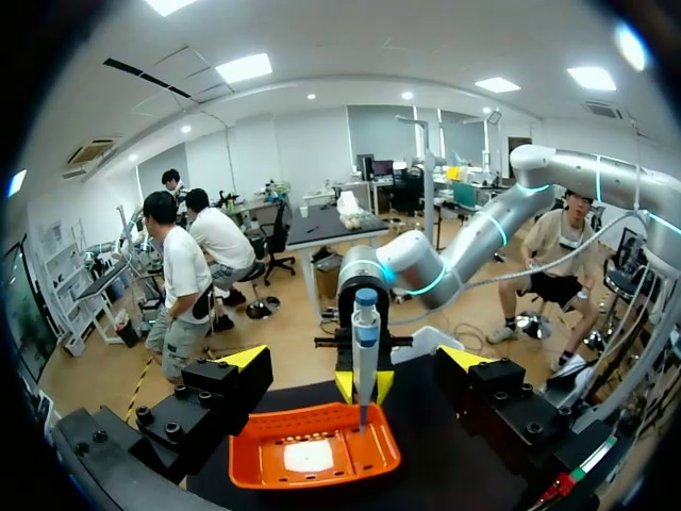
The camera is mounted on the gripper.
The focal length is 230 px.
Input: Is the pipette near (364, 352) located more distant from the camera compared to the surface at (396, 187)?
Output: No
Input: Measure the surface at (478, 234) to the pipette near (364, 352), straight line. Report lengths in metres. A rough figure will do. Leave out the unit.
Output: 0.4
Input: At what distance from the camera does the surface at (211, 252) appear in metres? A rough figure will do. Leave out the unit.
Output: 1.7
Input: Is the surface at (449, 104) more remote from the camera than the surface at (455, 346)?
Output: Yes
Input: How far off is the surface at (396, 187) from the surface at (219, 185) in metres? A rough figure will do. Leave out the unit.
Output: 3.7
Input: Which is nearer to us in this shot, the surface at (478, 234) or the surface at (219, 185)?
Output: surface at (478, 234)
